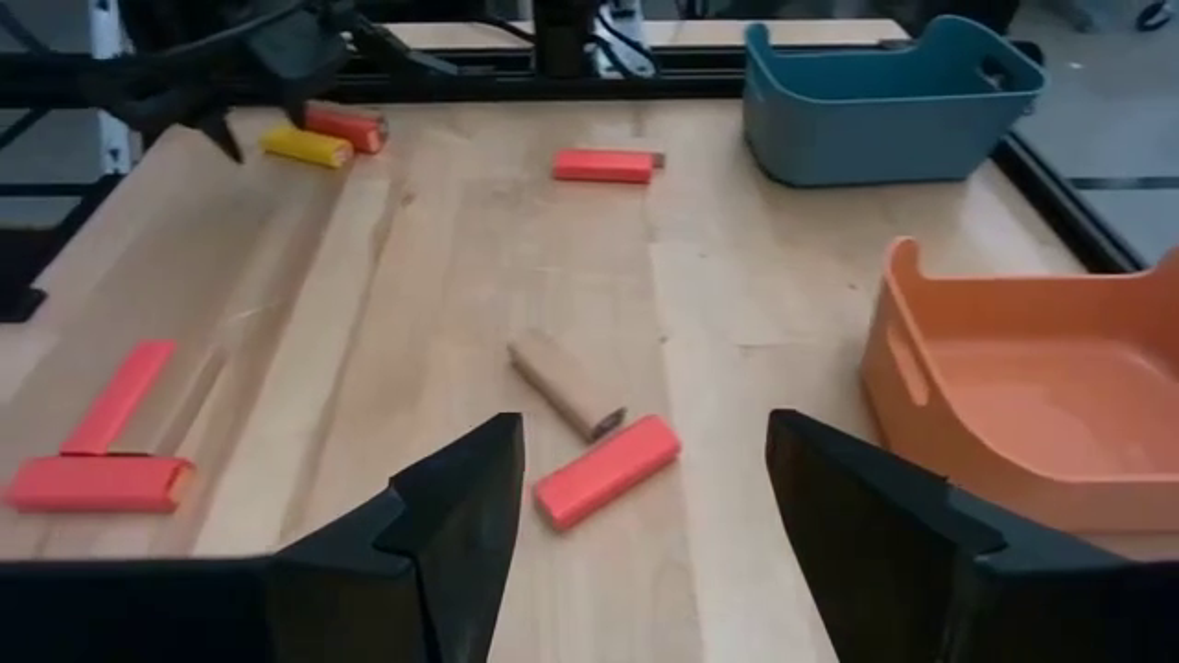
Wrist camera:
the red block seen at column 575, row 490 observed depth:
11.1 in.
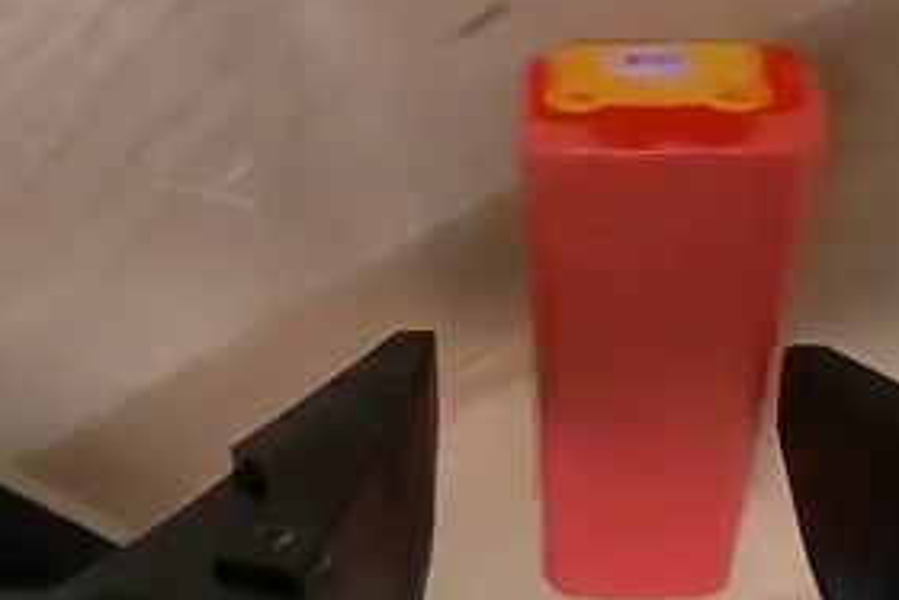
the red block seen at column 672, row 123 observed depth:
3.2 in.
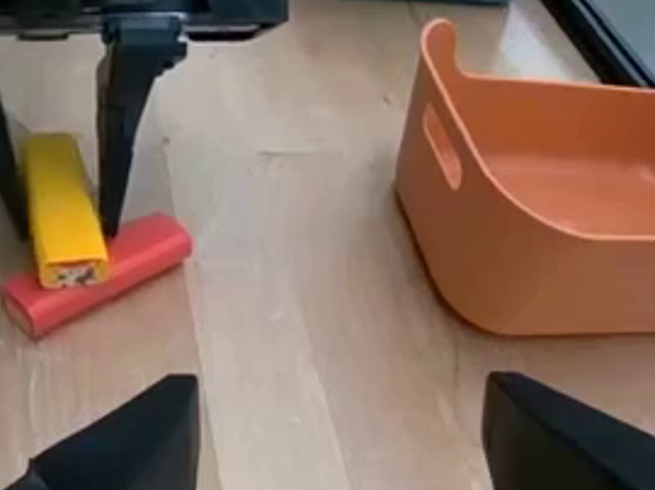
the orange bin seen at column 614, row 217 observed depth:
16.3 in.
